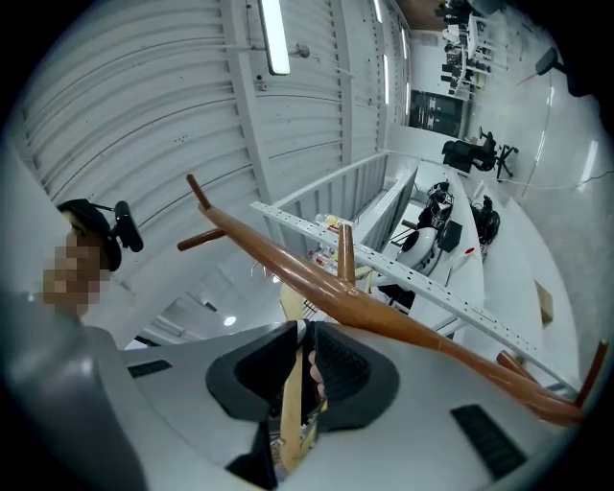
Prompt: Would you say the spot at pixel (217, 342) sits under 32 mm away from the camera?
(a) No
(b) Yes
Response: a

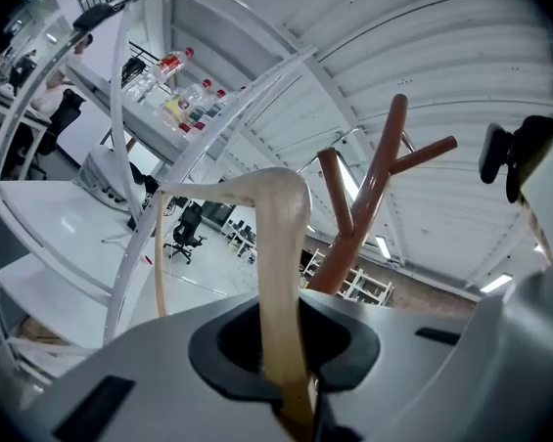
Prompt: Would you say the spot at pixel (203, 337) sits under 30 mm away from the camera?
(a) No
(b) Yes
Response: a

